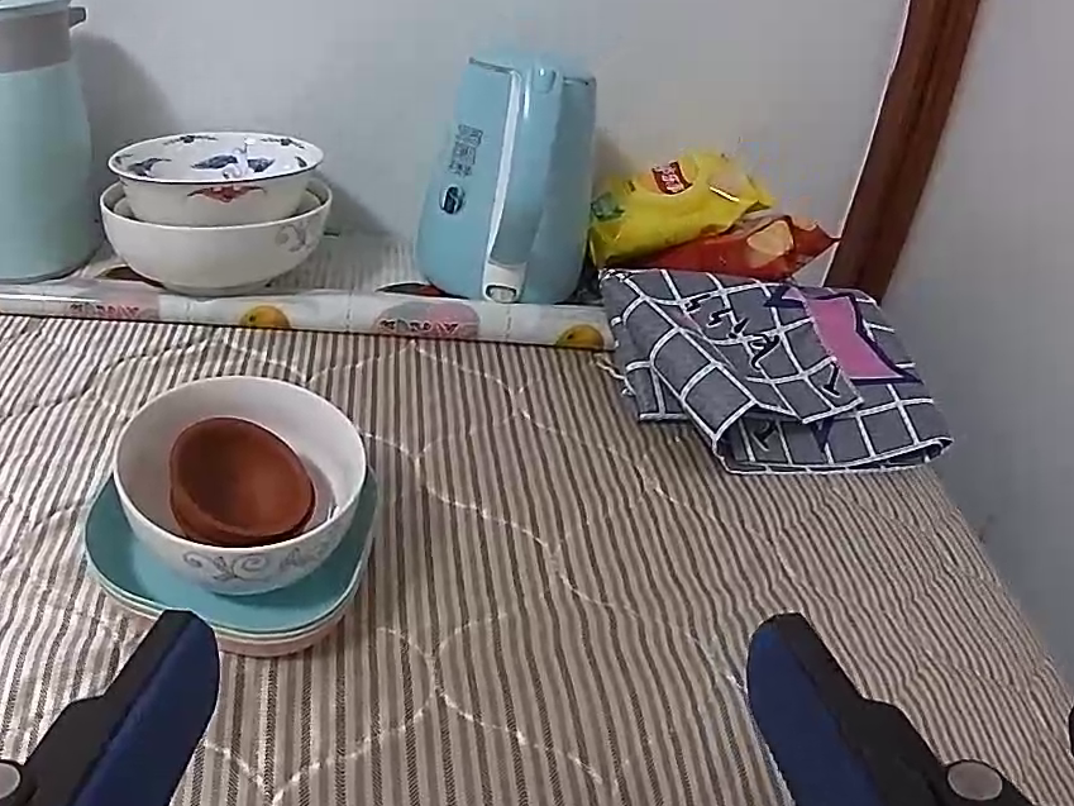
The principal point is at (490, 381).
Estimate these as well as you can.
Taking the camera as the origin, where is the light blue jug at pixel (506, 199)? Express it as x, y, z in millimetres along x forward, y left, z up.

(535, -16, 152)

